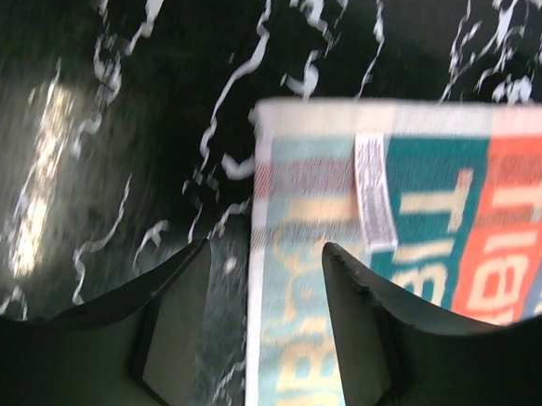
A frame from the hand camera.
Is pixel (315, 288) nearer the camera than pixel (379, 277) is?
no
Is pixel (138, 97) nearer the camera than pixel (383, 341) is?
no
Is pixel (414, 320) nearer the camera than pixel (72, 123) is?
yes
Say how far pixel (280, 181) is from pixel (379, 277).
0.077m
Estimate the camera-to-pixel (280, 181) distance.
0.169m
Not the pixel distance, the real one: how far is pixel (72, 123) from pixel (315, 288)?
0.137m
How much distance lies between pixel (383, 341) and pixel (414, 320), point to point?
0.007m
